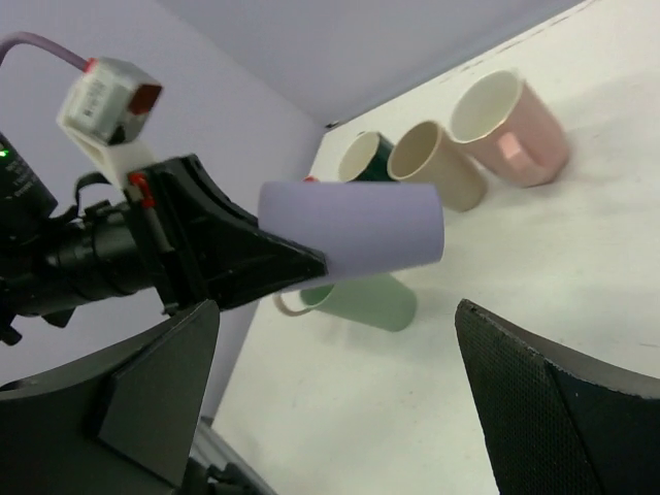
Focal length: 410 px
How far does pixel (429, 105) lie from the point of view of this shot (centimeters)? ~67.3 cm
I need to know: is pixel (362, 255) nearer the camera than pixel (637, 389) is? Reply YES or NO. NO
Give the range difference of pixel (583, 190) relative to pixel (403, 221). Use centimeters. ~11.2 cm
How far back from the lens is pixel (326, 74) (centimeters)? ~84.3 cm
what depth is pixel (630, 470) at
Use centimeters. ~6.2 cm
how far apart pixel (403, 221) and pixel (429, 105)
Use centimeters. ~46.6 cm
